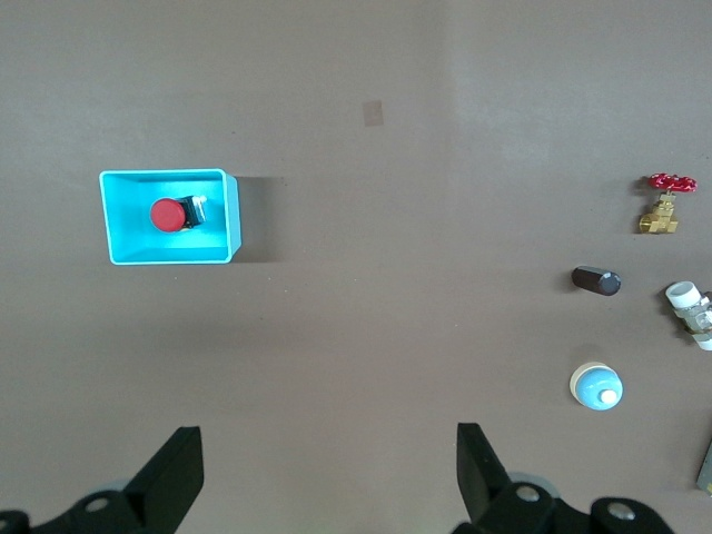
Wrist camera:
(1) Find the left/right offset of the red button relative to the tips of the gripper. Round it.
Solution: 21 cm left
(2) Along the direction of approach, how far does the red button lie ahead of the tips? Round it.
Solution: 33 cm
